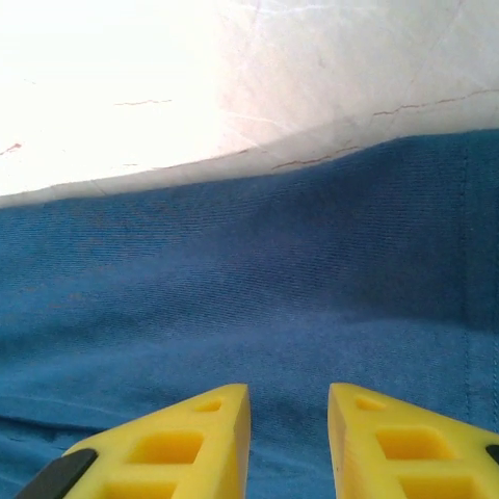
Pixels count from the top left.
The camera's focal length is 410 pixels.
(1) What is the separation between the fingertips and the navy cloth near <435, 272> (inches)? Just the number.
Solution: 1.8
